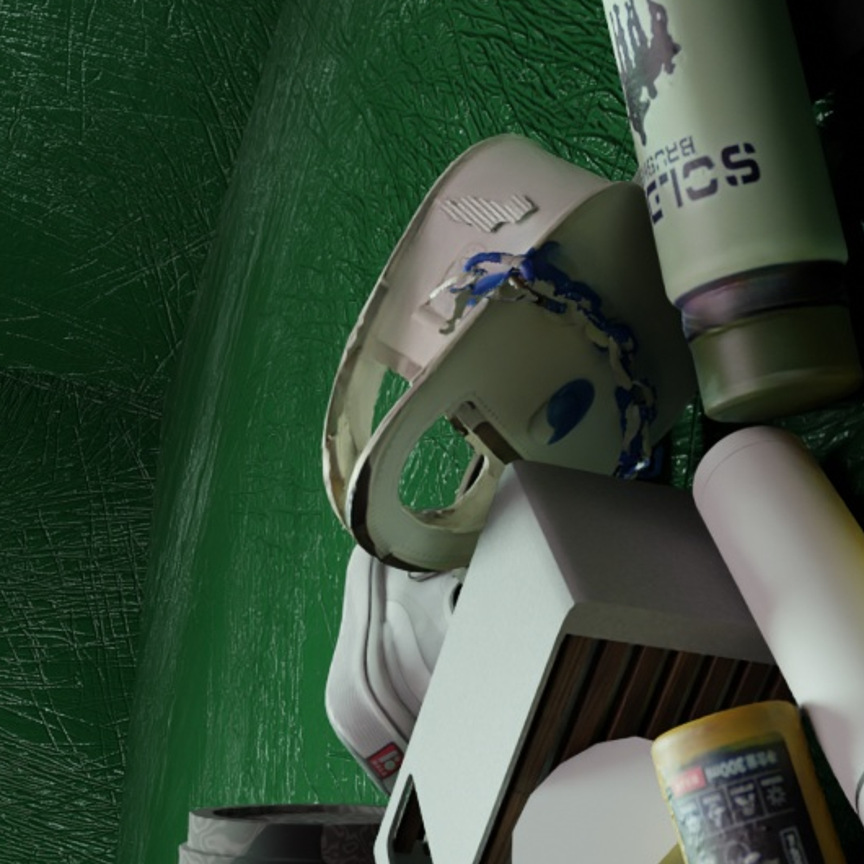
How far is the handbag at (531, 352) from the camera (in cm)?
68.5
